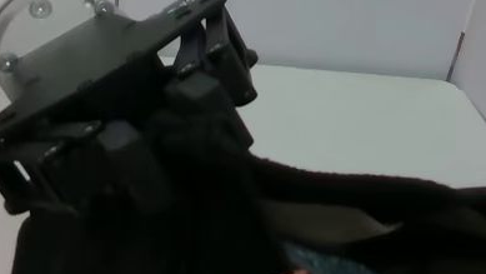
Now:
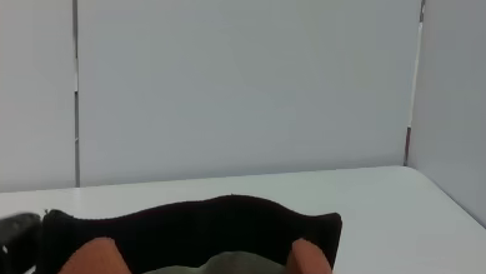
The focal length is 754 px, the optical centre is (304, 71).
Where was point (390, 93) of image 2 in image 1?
[449, 6]
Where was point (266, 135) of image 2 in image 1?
[310, 29]
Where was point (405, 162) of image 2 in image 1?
[448, 77]
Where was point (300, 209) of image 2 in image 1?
[330, 114]
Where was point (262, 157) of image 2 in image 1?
[303, 49]
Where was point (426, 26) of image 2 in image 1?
out of view
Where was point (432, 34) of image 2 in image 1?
out of view
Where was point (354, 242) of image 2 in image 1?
[378, 160]
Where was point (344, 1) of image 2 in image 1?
out of view
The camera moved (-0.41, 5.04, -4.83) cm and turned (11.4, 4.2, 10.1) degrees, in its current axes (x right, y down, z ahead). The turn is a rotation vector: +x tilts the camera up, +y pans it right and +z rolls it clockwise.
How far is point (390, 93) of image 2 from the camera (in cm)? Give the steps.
In image 1: (449, 6)
Lens distortion: small
Without the rotation = (449, 6) rotated by (-11.4, -4.2, -10.1) degrees = (392, 136)
Parallax in y = 136 − 93 = 43 px
Pixels from centre = 136 − 71 = 65 px
Depth = (focal length × move down − pixels from centre × move ahead) / parallax = (754 × 5.04 − 65 × (-4.83)) / 43 = (3800.16 − (-313.95)) / 43 = 4114.11 / 43 = 95.7 cm
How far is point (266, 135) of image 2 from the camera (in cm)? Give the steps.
In image 1: (310, 29)
Lens distortion: small
Without the rotation = (310, 29) rotated by (-11.4, -4.2, -10.1) degrees = (260, 184)
Parallax in y = 184 − 135 = 49 px
Pixels from centre = 184 − 71 = 113 px
Depth = (focal length × move down − pixels from centre × move ahead) / parallax = (754 × 5.04 − 113 × (-4.83)) / 49 = (3800.16 − (-545.79)) / 49 = 4345.95 / 49 = 88.7 cm
